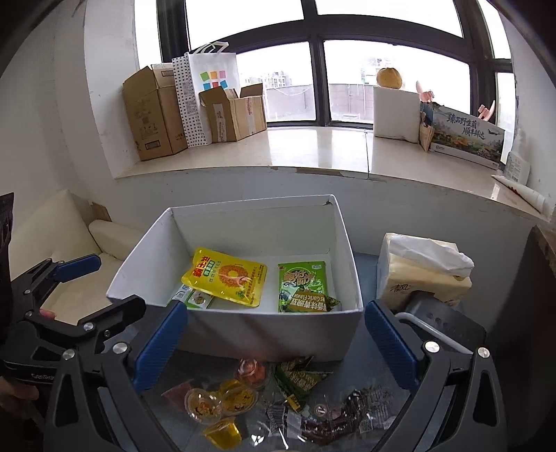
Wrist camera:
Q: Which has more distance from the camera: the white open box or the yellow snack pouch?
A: The yellow snack pouch.
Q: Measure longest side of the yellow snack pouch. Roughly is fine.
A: Around 5 inches.
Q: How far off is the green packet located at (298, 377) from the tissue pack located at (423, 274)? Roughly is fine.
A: Around 8 inches.
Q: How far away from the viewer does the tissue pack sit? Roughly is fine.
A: Around 9 inches.
